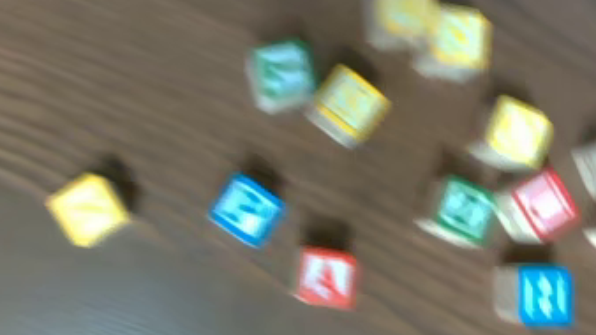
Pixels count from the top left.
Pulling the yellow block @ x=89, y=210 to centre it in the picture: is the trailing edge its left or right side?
left

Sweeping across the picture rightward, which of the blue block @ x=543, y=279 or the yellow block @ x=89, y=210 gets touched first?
the yellow block

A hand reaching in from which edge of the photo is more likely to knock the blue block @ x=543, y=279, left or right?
right

